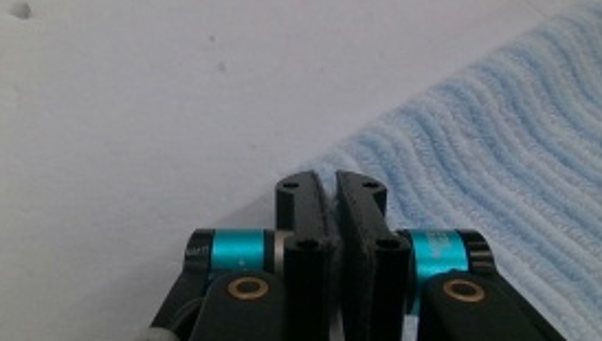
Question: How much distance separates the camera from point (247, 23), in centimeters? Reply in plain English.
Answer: From the viewpoint of this photo, point (247, 23) is 16.5cm away.

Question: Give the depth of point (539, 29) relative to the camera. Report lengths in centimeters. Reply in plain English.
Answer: The camera is separated from point (539, 29) by 19.5cm.

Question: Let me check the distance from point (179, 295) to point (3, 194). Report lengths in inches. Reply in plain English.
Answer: From point (179, 295) to point (3, 194) it is 2.4in.

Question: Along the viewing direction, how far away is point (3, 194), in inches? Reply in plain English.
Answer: Relative to the camera, point (3, 194) sits at a depth of 4.2in.

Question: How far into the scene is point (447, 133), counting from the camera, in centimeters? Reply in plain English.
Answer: Point (447, 133) lies at roughly 14.5cm from the camera.

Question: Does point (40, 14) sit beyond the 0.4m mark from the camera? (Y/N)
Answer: N.

